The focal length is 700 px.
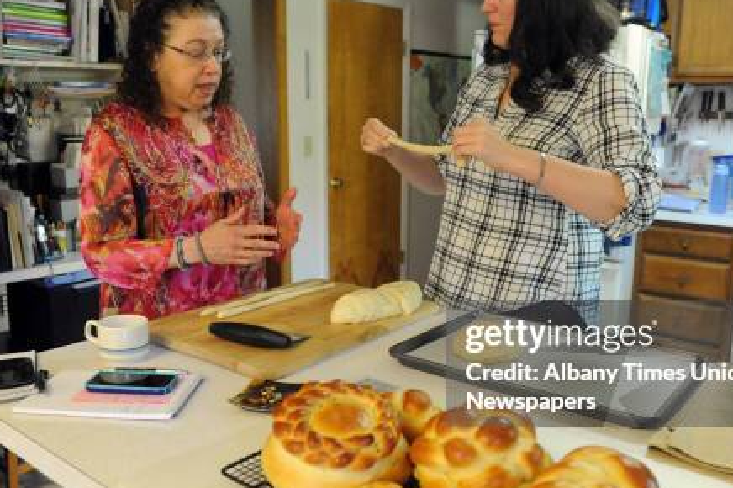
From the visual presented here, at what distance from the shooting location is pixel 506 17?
1.40m

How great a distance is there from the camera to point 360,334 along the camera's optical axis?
48.6 inches

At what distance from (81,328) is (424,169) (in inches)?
53.8

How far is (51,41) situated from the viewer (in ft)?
7.76

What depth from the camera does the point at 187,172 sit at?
1.45 meters

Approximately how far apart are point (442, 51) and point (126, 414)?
447cm

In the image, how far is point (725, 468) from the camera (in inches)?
31.1

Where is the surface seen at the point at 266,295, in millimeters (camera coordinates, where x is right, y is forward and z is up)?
(-209, 1454, -107)

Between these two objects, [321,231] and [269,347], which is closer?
[269,347]

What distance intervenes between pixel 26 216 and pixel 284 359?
1524 mm

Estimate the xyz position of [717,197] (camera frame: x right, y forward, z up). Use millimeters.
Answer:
(1592, 3205, 210)

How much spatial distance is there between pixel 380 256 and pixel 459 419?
3982 mm

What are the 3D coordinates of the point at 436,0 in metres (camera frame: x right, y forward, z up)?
(0.48, 4.87, 1.68)

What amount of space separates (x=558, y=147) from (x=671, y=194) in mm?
2513

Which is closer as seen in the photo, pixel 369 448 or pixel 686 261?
pixel 369 448

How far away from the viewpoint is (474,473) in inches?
25.1

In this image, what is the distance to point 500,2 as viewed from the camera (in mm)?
1389

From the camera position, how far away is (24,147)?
8.01ft

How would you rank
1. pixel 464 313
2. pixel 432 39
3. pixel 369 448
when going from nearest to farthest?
1. pixel 369 448
2. pixel 464 313
3. pixel 432 39

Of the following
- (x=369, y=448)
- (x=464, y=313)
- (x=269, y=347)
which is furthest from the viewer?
(x=464, y=313)

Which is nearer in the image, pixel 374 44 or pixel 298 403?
pixel 298 403

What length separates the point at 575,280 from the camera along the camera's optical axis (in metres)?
1.39

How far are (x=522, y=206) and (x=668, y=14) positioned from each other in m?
2.54
